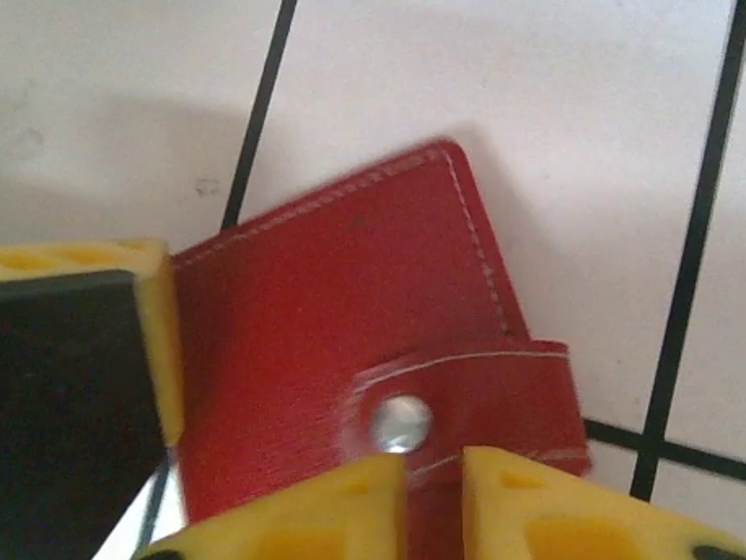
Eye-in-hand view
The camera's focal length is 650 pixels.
| the red folding wallet near (364, 293) offset left or right | Left by 0.013 metres. |
| the red folding wallet near (364, 293) distance from lens | 0.129 metres. |
| gripper-frame up/down to the red folding wallet near (364, 293) | Up by 0.006 metres. |
